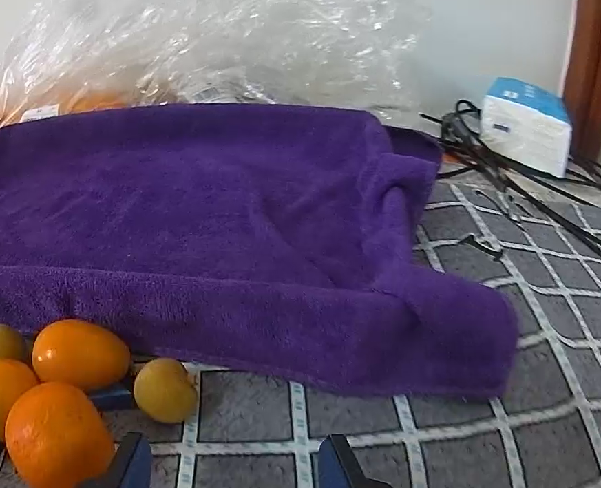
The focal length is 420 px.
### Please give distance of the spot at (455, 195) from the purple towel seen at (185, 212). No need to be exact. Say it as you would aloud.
Seven inches.

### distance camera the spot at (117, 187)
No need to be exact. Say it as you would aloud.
Eleven inches.

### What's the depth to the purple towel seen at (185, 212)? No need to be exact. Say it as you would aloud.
Ten inches.

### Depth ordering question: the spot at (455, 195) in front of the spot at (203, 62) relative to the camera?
Yes.

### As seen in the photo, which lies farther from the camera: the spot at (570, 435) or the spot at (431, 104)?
The spot at (431, 104).

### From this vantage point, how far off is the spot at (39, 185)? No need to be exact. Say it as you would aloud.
Eleven inches.

